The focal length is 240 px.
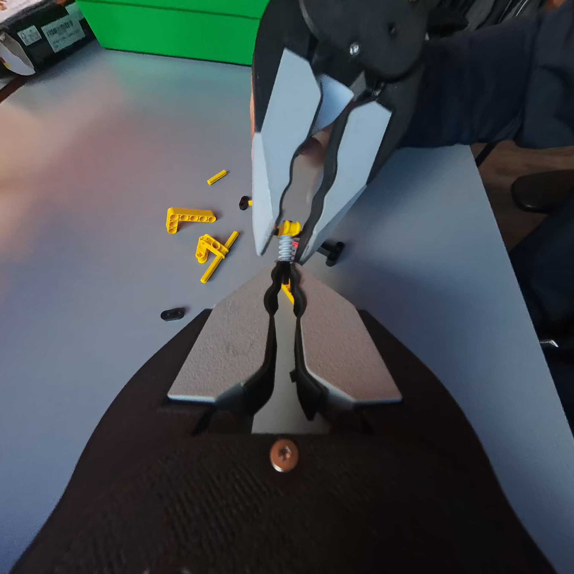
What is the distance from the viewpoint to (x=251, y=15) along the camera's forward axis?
1.006ft

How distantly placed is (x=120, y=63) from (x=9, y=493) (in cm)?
50.3

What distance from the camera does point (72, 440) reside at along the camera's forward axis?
0.474 ft

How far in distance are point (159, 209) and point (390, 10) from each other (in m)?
0.215

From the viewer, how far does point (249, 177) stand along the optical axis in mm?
253

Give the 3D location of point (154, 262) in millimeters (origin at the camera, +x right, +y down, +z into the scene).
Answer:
(-112, -21, 203)

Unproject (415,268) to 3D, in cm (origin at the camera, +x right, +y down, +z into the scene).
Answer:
(11.1, -1.6, 20.8)

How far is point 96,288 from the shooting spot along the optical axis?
0.190 meters

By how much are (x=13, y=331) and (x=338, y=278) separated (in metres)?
0.245

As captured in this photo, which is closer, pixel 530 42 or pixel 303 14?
pixel 303 14

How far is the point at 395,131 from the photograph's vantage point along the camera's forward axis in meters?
0.141

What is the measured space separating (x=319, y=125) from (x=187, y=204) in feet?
0.469

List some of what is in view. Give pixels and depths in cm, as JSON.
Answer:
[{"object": "green box", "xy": [174, 28], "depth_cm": 33.3}]

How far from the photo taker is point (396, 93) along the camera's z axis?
0.136 metres

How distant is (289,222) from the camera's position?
144mm

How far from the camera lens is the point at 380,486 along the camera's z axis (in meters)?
0.045

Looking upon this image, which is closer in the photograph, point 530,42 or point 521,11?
point 530,42

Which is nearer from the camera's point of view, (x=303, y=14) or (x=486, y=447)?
(x=303, y=14)
